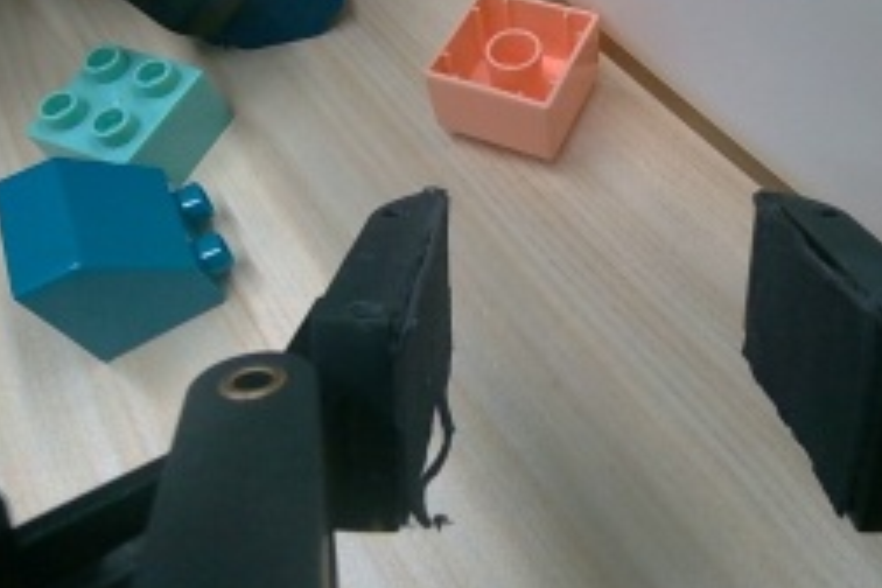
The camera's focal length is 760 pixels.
Q1. Judging by the image, how wide do you think the peach plastic brick near 512,75 is?
A1. It measures about 3.7 cm.

Q2. Compute the depth of the peach plastic brick near 512,75 in camera coordinates.
A2. Maybe 17.4 cm.

